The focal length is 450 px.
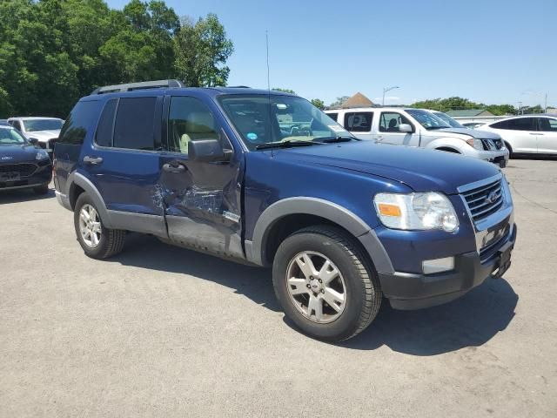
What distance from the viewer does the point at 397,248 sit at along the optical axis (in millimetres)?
2791

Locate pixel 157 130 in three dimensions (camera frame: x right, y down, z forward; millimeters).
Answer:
(-1159, -752, 4309)

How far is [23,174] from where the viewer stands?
30.4 ft

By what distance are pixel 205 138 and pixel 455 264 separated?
2263 millimetres

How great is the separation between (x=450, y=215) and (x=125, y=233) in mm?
3640

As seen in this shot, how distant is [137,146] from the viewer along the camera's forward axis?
4.49 meters

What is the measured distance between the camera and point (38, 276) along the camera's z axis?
15.5 ft

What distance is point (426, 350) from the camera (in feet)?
10.3

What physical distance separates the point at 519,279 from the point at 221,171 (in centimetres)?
300

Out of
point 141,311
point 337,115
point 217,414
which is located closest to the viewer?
point 217,414

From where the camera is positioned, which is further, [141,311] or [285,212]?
[141,311]

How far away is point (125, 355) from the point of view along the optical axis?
123 inches

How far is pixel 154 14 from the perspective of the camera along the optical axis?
51.7 metres

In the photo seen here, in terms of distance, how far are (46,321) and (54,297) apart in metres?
0.53

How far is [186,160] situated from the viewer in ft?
13.1

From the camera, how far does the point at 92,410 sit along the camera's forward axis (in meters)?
2.57

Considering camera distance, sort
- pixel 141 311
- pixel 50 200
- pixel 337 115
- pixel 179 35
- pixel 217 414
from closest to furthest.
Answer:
pixel 217 414 < pixel 141 311 < pixel 50 200 < pixel 337 115 < pixel 179 35

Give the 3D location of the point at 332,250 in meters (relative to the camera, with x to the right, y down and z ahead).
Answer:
(0.36, 0.28, 3.03)

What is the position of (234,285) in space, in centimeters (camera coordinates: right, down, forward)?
(-43, 74, 439)

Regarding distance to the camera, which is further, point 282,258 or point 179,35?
point 179,35

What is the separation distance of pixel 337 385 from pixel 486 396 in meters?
0.85

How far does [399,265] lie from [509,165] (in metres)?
13.5

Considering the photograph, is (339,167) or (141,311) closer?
(339,167)
